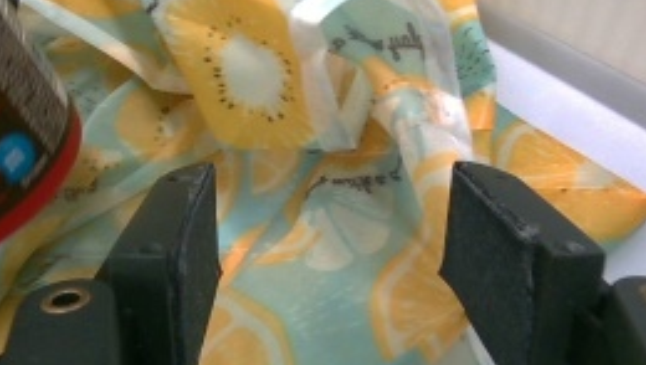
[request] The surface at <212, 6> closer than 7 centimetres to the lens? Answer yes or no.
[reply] No.
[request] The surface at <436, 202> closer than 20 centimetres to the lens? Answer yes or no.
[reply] Yes.
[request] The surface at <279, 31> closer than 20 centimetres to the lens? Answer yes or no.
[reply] Yes.
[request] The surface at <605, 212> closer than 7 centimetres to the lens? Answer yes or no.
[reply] No.
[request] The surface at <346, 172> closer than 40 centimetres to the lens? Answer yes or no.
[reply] Yes.
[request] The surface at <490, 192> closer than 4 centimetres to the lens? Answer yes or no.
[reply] No.
